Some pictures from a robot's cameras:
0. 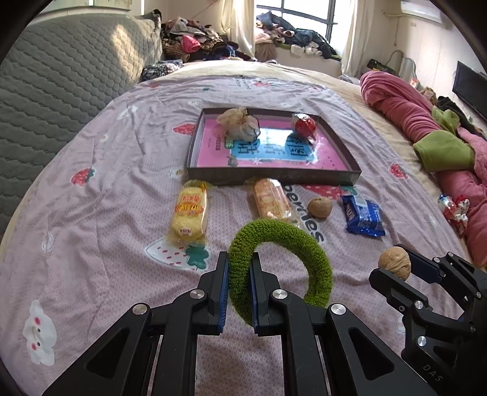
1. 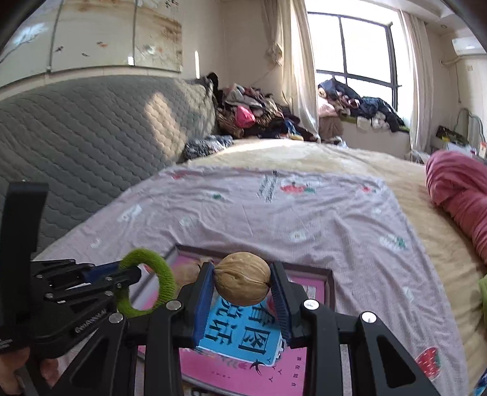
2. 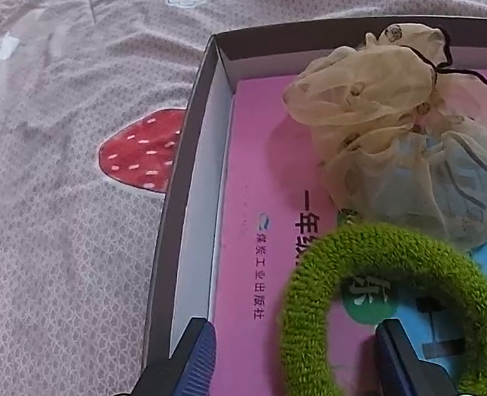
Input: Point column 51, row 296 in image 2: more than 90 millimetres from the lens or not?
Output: yes
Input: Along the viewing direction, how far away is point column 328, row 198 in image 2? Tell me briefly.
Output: That's 156 millimetres.
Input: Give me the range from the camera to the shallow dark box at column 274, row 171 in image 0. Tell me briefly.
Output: I'd say 276 millimetres.
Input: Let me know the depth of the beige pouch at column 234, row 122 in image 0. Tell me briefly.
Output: The depth is 348 millimetres.
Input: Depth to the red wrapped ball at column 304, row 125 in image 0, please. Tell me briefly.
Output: Looks like 348 millimetres.
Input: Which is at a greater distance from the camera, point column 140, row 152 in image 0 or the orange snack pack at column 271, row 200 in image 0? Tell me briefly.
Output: point column 140, row 152 in image 0
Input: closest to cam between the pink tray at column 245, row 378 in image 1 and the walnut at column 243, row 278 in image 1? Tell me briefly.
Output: The walnut is closest.
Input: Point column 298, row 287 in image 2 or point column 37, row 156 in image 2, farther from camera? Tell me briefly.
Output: Looks like point column 37, row 156 in image 2.
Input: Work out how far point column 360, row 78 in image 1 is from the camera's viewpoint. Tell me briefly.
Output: It's 2308 millimetres away.
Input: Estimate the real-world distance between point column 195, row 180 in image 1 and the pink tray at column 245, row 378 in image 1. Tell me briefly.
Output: They're about 652 millimetres apart.
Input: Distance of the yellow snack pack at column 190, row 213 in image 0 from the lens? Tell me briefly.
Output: I'd estimate 215 millimetres.
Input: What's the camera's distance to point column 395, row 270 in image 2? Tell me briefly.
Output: Looks like 116 millimetres.
